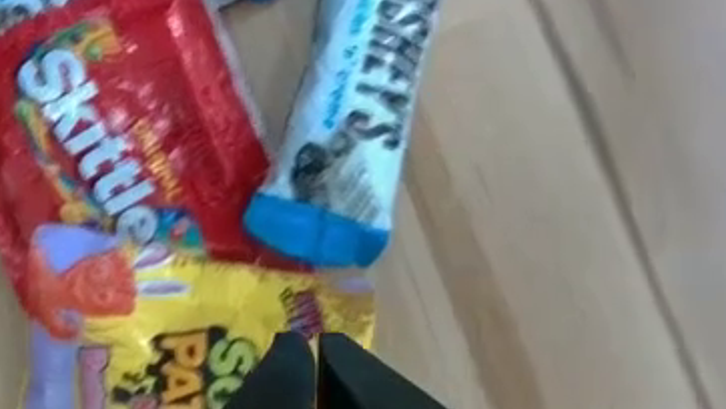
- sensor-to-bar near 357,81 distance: 144 millimetres.
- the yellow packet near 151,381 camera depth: 138 millimetres.
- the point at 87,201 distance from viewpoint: 145 millimetres.
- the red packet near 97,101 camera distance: 144 millimetres.
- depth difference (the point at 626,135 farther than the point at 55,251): 23 millimetres.
